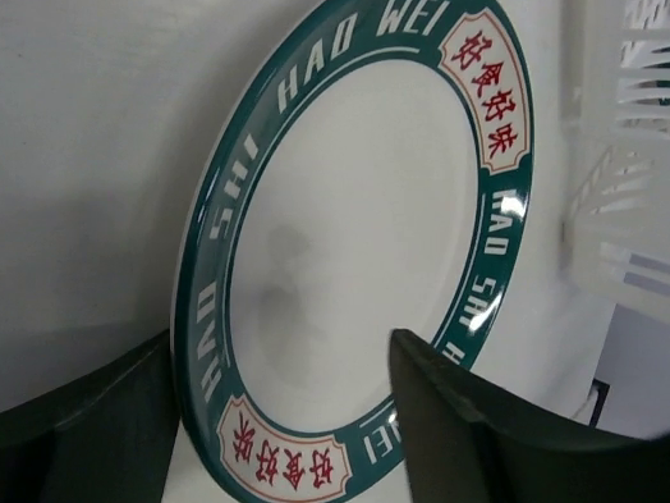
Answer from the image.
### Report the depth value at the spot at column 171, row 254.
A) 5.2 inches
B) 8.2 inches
A

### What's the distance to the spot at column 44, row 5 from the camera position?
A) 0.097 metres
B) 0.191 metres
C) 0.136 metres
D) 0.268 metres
A

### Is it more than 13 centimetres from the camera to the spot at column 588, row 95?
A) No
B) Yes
B

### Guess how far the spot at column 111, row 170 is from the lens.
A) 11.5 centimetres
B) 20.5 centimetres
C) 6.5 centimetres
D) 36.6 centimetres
A

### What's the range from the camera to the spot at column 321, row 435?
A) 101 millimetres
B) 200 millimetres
B

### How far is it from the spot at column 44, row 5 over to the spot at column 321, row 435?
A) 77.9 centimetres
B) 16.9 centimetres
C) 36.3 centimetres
B

